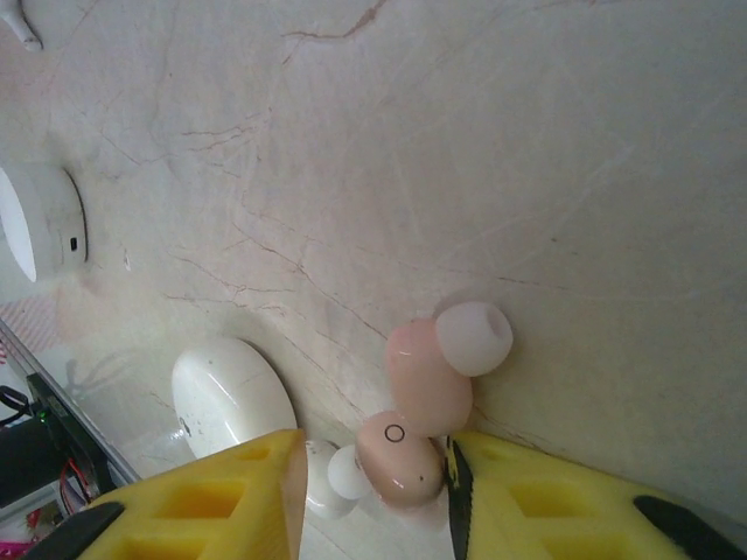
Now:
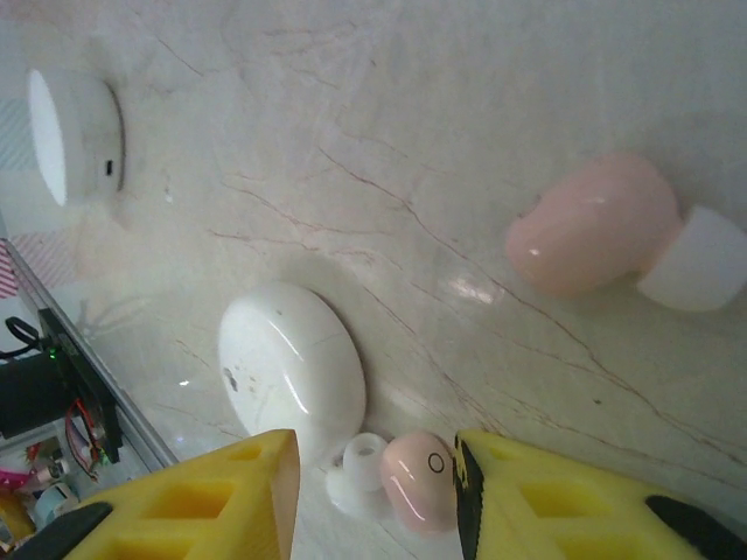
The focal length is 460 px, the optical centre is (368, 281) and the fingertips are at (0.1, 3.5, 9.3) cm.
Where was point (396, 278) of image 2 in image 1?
[303, 326]
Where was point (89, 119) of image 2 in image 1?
[51, 203]
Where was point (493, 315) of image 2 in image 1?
[372, 351]
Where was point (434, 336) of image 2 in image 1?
[337, 371]
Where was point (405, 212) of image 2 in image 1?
[300, 274]
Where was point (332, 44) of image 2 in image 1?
[229, 144]
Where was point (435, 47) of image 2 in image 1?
[297, 148]
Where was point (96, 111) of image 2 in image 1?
[57, 195]
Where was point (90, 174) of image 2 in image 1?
[56, 250]
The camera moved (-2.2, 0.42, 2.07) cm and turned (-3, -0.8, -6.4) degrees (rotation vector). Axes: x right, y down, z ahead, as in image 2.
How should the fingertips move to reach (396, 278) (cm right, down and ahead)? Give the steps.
Same point in image 1: (303, 326)
Lens distortion: small
Corrected for the turn = (303, 326) rotated by (3, 0.8, 6.4) degrees = (306, 295)
Disparity in x = 306 - 396 = -90 px
Pixels from centre = 306 - 368 = -62 px
Depth = (focal length · move right - pixels from centre · move ahead) / disparity = (460 · (-2.2) - (-62) · 2.07) / (-90) = (-1012 - (-128.34)) / (-90) = -883.66 / (-90) = 9.8 cm
Right of the camera = (x - centre x) · depth / focal length = (396 - 368) · 9.8 / 460 = 0.6 cm
Down from the camera = (y - centre y) · depth / focal length = (278 - 281) · 9.8 / 460 = -0.1 cm
Offset = (right, down, depth) - fingertips = (0.6, -0.1, 9.8) - (0.1, 3.5, 9.3) = (0.5, -3.6, 0.5) cm
Between the fingers? no
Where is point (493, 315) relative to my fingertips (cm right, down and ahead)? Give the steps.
Same point in image 1: (372, 351)
Lens distortion: small
Corrected for the turn = (372, 351) rotated by (3, 0.8, 6.4) degrees = (372, 327)
Disparity in x = 372 - 493 = -121 px
Pixels from centre = 372 - 368 = 4 px
Depth = (focal length · move right - pixels from centre · move ahead) / disparity = (460 · (-2.2) - 4 · 2.07) / (-121) = (-1012 - 8.28) / (-121) = -1020.28 / (-121) = 8.4 cm
Right of the camera = (x - centre x) · depth / focal length = (493 - 368) · 8.4 / 460 = 2.3 cm
Down from the camera = (y - centre y) · depth / focal length = (315 - 281) · 8.4 / 460 = 0.6 cm
Offset = (right, down, depth) - fingertips = (2.3, 0.6, 8.4) - (0.1, 3.5, 9.3) = (2.2, -2.9, -0.9) cm
Between the fingers? no
